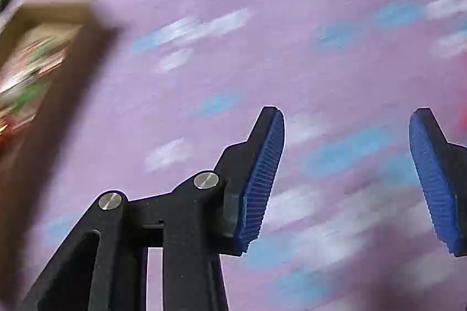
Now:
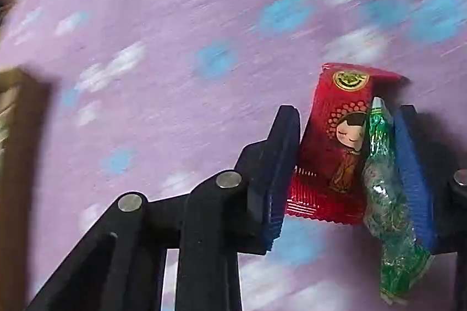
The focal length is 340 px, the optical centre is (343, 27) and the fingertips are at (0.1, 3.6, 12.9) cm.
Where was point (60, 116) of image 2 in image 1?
[128, 59]
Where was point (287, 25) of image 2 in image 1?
[400, 23]
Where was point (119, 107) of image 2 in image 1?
[220, 58]
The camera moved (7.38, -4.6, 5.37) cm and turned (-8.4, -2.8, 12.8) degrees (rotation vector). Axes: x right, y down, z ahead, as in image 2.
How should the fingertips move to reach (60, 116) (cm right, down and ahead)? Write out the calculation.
Same point in image 1: (128, 59)
Lens distortion: too large to triangulate
Depth ≈ 20.2 cm
Right of the camera ≈ -23.6 cm
Down from the camera ≈ 7.4 cm
Offset = (right, down, depth) - fingertips = (-23.6, 7.4, 20.2) - (0.1, 3.6, 12.9) = (-23.7, 3.8, 7.3) cm
Between the fingers? no
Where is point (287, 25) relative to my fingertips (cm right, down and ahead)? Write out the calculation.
Same point in image 1: (400, 23)
Lens distortion: small
With the camera's turn undone = (400, 23) rotated by (8.4, 2.8, -12.8) degrees = (410, -42)
Disparity in x = 410 - 287 = 123 px
Pixels from centre = 410 - 343 = 67 px
Depth = (focal length × move right - pixels from centre × move ahead) / disparity = (340 × 7.38 - 67 × 5.37) / 123 = (2509.2 - 359.79) / 123 = 2149.41 / 123 = 17.5 cm
Right of the camera = (x - centre x) × depth / focal length = (287 - 343) × 17.5 / 340 = -2.9 cm
Down from the camera = (y - centre y) × depth / focal length = (25 - 27) × 17.5 / 340 = -0.1 cm
Offset = (right, down, depth) - fingertips = (-2.9, -0.1, 17.5) - (0.1, 3.6, 12.9) = (-3.0, -3.7, 4.6) cm
Between the fingers? no
